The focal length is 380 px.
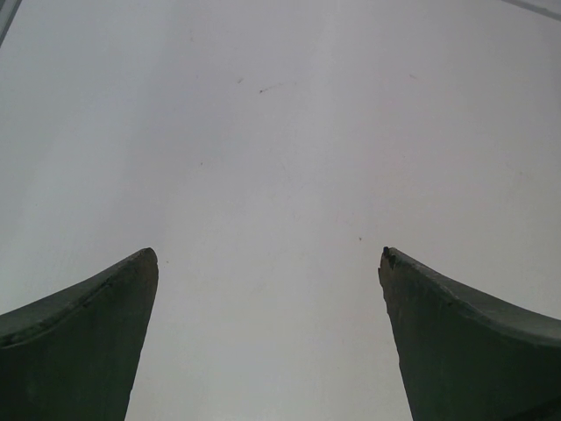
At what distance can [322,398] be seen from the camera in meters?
0.35

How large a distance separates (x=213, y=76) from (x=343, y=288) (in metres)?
0.27

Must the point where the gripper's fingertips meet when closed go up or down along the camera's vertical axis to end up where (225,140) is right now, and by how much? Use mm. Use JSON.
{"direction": "up", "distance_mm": 92}

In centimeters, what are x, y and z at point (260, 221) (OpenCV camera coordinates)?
(-2.1, 1.1, 38.4)

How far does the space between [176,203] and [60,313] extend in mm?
294

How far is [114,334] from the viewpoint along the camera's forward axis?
107 millimetres

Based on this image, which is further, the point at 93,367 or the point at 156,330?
the point at 156,330

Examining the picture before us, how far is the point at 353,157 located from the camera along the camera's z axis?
42.8 cm

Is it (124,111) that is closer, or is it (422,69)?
(124,111)

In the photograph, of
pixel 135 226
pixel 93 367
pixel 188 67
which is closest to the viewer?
pixel 93 367

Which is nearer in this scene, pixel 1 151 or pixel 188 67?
pixel 1 151

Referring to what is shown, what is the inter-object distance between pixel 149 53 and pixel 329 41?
214mm

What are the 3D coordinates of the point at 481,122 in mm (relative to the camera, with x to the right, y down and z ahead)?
(256, -112, 484)

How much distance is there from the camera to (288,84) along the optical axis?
1.423ft

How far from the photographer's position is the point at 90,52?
15.37 inches

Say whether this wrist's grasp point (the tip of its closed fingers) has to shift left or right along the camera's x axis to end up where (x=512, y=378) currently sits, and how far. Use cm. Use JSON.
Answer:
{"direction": "right", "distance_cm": 4.7}

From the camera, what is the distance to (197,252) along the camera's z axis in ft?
1.19

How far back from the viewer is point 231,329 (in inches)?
13.84

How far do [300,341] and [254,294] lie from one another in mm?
63

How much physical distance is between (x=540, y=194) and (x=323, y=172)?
0.28 meters

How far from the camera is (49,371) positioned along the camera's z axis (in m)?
0.08

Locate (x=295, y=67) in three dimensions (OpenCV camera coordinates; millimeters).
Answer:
(18, -167, 442)

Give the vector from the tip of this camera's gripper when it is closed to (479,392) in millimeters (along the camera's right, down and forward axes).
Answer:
(47, 20, -70)

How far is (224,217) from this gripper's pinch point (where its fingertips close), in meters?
0.23

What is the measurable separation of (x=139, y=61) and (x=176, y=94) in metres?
0.05

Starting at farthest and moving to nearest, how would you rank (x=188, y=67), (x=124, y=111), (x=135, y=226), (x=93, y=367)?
(x=188, y=67) > (x=124, y=111) > (x=135, y=226) > (x=93, y=367)

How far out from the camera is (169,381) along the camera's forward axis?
328 millimetres
